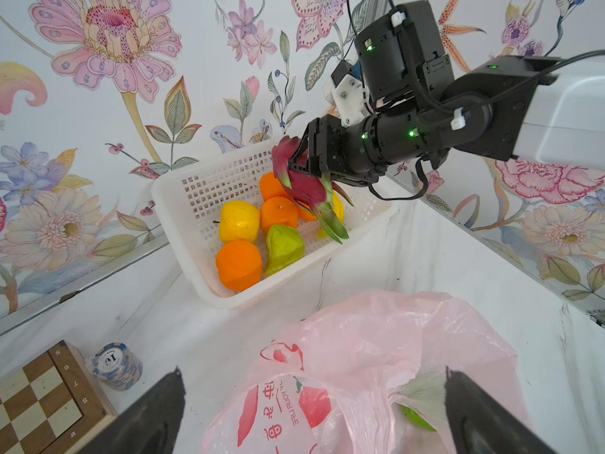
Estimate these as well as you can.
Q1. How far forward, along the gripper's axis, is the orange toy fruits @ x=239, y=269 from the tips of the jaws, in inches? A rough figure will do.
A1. I'd say 11 inches.

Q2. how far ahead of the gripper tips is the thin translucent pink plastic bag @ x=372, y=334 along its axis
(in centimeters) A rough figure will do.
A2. About 15 centimeters along the axis.

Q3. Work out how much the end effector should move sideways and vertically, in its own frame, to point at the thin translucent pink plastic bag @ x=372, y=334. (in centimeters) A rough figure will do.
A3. Shift 6 centimeters right and 13 centimeters down.

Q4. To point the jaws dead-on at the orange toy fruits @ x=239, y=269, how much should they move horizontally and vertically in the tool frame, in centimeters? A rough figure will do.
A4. Move 11 centimeters left and 14 centimeters down.

